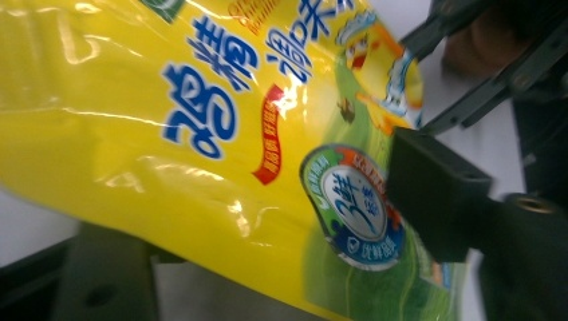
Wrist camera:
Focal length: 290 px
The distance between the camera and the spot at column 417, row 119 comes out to 14.1 cm.
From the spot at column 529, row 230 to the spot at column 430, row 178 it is 2.3 cm.
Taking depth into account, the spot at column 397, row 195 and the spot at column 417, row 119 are 6.8 cm apart.
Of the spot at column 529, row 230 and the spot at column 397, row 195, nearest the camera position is the spot at column 529, row 230.
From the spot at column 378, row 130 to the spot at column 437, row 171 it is 3.0 cm.
